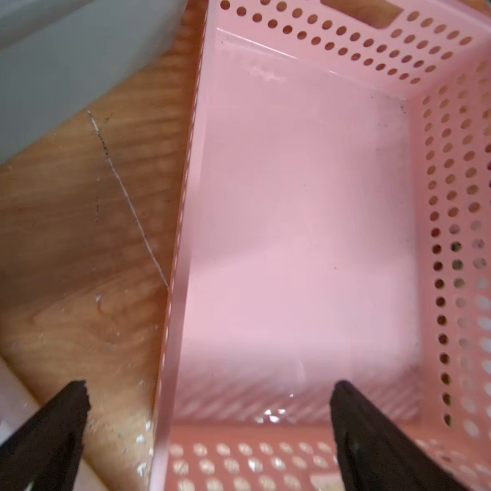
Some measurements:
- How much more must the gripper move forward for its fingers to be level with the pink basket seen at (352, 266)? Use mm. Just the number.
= 144
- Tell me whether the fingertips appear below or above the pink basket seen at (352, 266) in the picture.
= below
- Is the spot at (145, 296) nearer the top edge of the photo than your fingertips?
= yes
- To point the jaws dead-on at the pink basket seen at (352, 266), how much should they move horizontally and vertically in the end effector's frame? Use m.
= 0.131 to the right; 0.043 down
